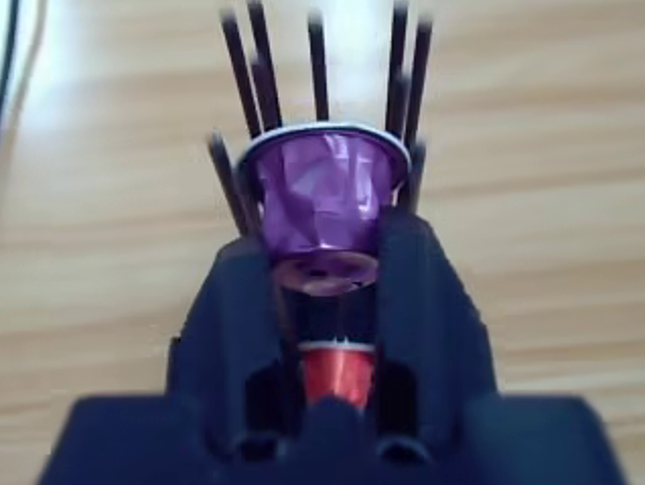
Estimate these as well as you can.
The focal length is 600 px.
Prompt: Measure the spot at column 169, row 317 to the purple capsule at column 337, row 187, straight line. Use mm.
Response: About 231 millimetres.

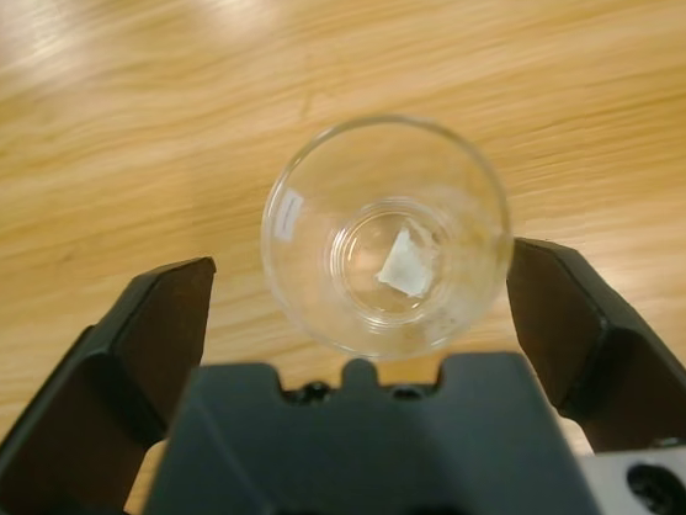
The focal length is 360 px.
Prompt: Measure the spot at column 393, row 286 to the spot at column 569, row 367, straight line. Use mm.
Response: About 106 millimetres.

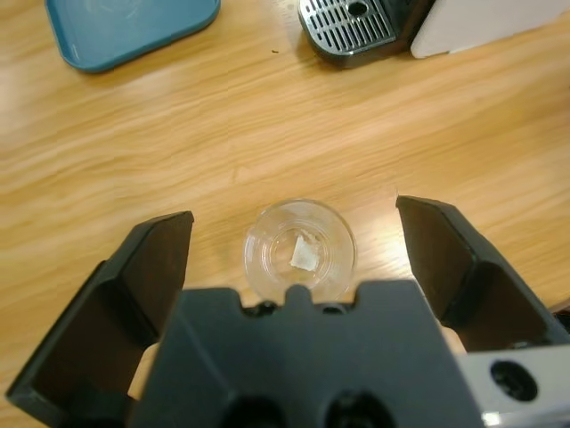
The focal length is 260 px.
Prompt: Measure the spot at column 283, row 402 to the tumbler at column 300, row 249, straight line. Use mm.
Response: About 207 millimetres.

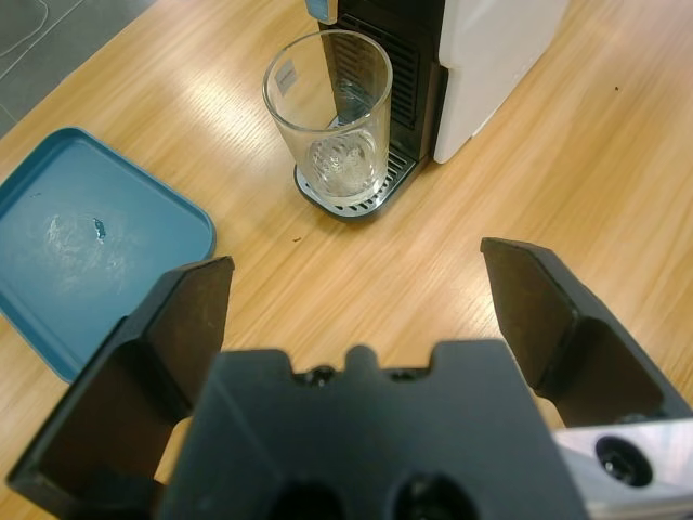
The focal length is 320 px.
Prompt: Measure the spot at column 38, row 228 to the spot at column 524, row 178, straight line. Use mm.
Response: About 447 millimetres.

